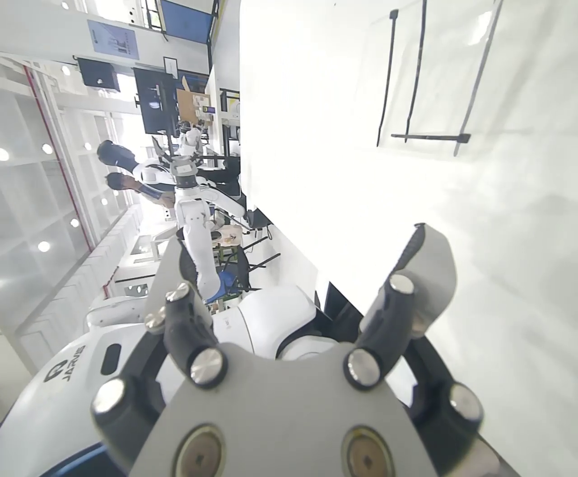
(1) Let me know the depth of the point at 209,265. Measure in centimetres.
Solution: 76.1 centimetres.
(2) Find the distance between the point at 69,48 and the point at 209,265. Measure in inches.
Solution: 193.5 inches.
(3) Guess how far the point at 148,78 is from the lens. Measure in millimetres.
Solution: 3091 millimetres.
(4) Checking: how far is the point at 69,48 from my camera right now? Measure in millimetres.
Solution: 3062 millimetres.
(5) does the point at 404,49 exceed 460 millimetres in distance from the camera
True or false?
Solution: False.
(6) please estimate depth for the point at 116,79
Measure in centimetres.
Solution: 344.9 centimetres.
